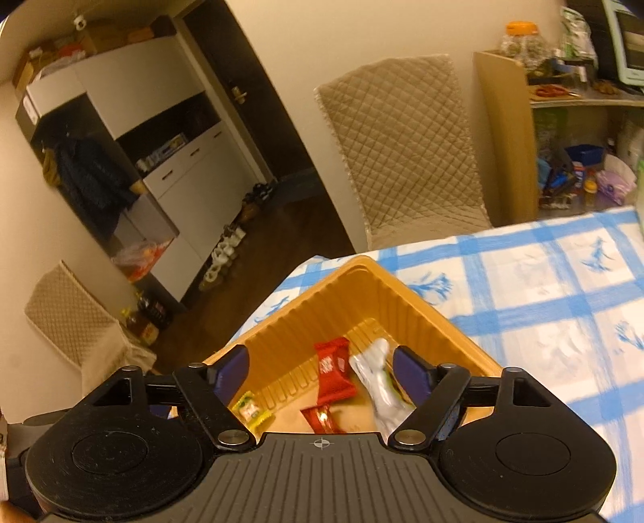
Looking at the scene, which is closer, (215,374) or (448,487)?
(448,487)

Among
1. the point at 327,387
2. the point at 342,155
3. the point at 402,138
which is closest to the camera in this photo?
the point at 327,387

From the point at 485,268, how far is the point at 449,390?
0.296 metres

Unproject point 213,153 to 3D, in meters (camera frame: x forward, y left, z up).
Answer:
(2.386, 0.953, 1.107)

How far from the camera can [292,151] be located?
280.3 cm

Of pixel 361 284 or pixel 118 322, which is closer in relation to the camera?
pixel 361 284

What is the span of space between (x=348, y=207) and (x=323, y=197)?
3.584 feet

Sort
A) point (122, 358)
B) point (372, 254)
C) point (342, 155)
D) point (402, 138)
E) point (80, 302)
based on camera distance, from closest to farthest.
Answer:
point (372, 254), point (402, 138), point (342, 155), point (122, 358), point (80, 302)

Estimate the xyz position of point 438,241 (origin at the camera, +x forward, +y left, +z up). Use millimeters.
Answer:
(387, -159, 50)

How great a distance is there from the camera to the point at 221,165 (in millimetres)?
2466

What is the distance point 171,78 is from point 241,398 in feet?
8.983

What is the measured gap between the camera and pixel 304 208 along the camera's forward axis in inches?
93.39

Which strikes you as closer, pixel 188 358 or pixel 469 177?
pixel 469 177

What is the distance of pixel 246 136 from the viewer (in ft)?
8.885

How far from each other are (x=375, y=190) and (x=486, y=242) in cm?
66.5

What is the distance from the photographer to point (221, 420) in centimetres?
6.3

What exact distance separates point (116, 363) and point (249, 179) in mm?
2160

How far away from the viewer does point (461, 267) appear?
1.109 feet

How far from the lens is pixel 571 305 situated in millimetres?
234

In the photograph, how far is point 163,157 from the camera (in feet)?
6.828

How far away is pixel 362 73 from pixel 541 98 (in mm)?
508

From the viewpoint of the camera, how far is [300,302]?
316 mm

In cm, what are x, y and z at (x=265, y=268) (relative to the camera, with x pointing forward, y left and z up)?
(198.5, 37.1, 6.8)
